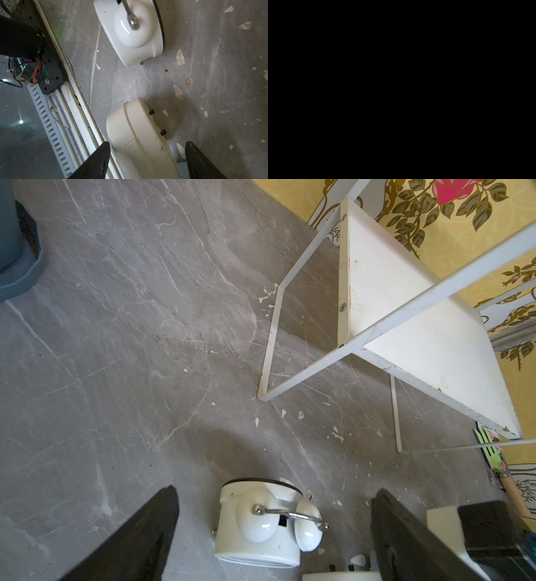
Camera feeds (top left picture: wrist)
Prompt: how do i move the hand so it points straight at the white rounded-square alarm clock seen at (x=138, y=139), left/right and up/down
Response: 0.6 cm to the left and 1.6 cm up

